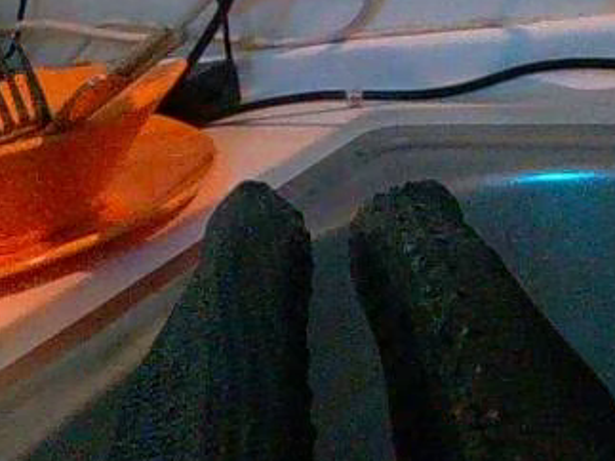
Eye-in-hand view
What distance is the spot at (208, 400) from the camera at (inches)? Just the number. 2.6
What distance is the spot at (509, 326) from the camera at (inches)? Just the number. 2.8
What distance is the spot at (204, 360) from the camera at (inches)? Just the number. 2.7
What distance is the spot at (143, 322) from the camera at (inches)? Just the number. 10.8
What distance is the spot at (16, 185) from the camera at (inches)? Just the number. 12.1
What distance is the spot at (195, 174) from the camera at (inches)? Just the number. 14.3
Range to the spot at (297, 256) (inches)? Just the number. 3.6
